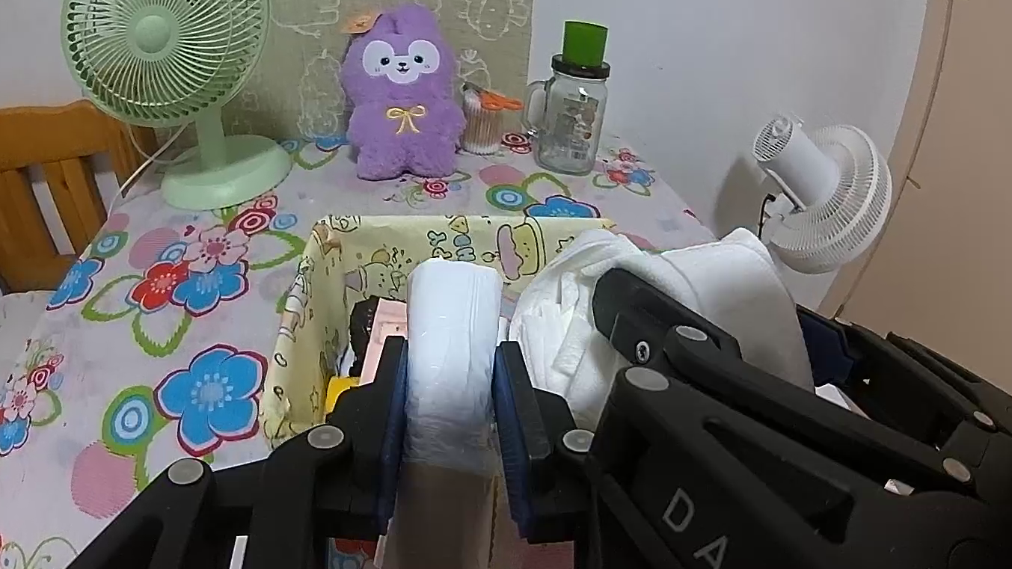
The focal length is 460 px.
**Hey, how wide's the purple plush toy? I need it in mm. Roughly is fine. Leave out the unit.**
121

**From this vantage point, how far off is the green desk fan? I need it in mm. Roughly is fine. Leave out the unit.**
305

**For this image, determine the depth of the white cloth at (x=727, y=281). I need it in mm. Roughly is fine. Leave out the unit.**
102

